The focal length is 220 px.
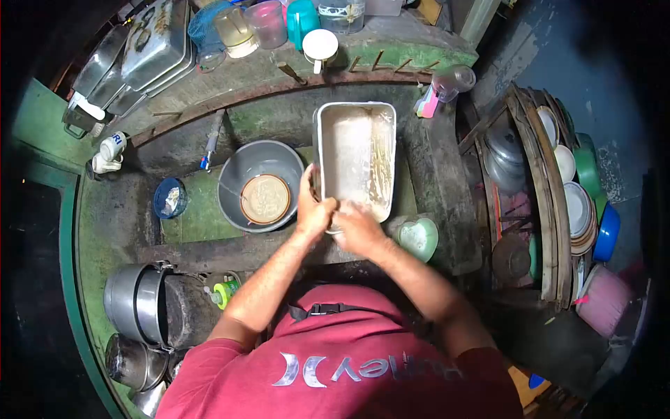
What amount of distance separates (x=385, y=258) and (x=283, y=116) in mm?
625

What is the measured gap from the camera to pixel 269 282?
0.37 metres

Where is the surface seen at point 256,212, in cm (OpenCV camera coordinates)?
(-30.7, -3.6, 86.7)

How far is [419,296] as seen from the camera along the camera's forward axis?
0.37 m

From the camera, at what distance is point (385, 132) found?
1.400 feet

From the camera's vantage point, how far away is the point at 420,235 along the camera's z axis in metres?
0.69

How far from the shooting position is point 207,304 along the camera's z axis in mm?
669

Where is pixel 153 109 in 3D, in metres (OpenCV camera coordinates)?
(-0.589, -0.372, 0.462)

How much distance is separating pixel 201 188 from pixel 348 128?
0.93m

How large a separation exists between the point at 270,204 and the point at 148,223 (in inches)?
29.97

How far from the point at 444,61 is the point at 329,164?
0.50 m

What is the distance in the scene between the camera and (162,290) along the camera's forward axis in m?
0.57

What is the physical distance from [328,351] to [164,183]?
4.377ft

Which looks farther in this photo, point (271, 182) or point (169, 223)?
point (169, 223)

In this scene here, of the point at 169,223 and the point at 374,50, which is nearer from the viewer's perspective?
the point at 374,50

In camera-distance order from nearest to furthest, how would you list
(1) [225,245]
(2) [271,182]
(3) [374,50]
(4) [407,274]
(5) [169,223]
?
(4) [407,274] → (3) [374,50] → (1) [225,245] → (2) [271,182] → (5) [169,223]

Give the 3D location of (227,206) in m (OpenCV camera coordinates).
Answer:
(-0.426, -0.063, 0.830)

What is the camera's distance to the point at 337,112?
412 millimetres

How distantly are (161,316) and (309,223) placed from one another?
2.178 feet

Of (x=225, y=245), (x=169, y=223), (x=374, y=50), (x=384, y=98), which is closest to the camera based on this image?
(x=374, y=50)

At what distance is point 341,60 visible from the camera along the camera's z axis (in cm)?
47.5

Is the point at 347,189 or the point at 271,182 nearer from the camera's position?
the point at 347,189

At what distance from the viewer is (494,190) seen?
38.22 inches
